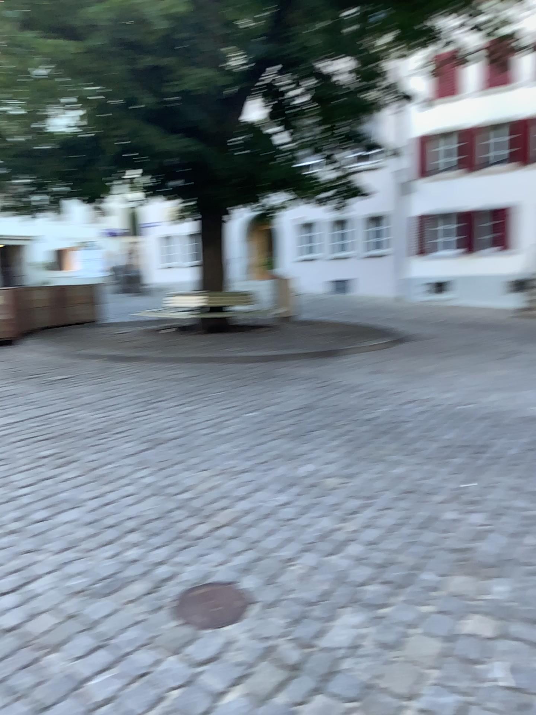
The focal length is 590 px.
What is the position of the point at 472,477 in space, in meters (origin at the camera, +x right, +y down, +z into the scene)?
(1.24, 0.78, 3.58)

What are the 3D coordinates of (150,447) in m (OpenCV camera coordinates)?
(-0.84, 0.71, 4.29)

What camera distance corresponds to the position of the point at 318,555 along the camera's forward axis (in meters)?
2.67

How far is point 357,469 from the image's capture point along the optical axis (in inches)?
149

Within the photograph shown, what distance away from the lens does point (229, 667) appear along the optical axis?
1.94m

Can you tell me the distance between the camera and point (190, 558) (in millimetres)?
2682

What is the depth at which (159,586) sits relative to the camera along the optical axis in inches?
96.6

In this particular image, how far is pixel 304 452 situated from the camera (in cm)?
414

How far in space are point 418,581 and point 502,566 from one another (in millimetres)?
387

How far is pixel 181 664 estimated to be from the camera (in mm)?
1949

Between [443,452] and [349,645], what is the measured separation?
89.0 inches

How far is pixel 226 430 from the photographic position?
4668mm

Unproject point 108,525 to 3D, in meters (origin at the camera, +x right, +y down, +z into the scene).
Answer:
(-0.81, 0.90, 3.03)

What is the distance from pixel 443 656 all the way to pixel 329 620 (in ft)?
1.39

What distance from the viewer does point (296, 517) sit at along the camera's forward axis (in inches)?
122

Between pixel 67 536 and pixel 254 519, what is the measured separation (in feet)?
3.06

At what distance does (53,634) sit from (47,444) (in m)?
2.41
